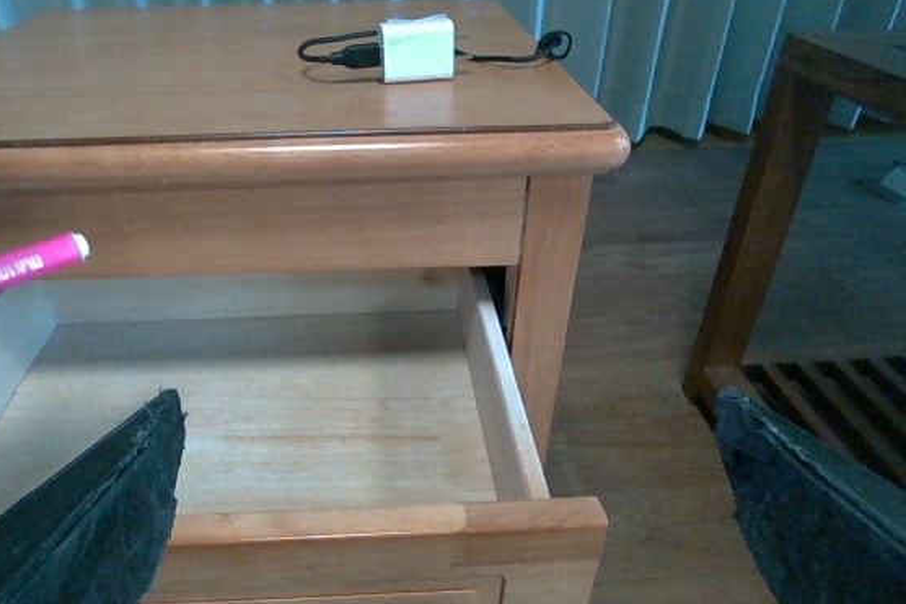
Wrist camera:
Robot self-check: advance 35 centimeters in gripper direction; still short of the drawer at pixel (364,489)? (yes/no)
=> No
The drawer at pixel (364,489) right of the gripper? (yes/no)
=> No
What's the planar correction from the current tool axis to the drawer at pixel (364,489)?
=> Left by 2.2 centimeters; down by 24.7 centimeters
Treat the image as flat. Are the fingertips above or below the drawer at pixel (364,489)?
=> Above
